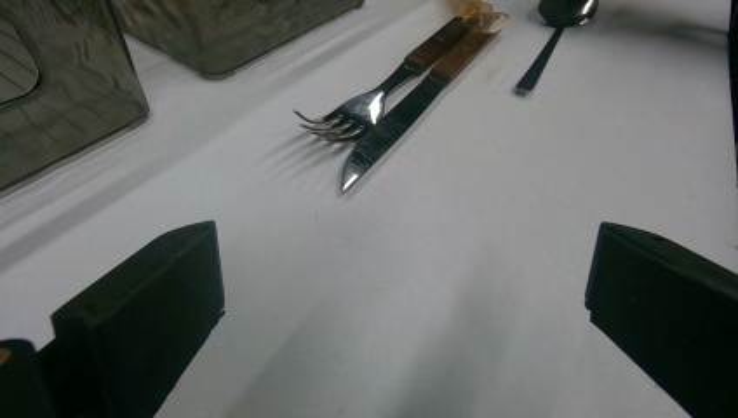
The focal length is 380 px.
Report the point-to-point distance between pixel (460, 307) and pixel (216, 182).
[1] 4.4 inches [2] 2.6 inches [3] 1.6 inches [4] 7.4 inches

1

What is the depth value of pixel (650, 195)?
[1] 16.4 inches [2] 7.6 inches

2

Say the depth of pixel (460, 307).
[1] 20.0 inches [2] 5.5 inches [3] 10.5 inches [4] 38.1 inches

2

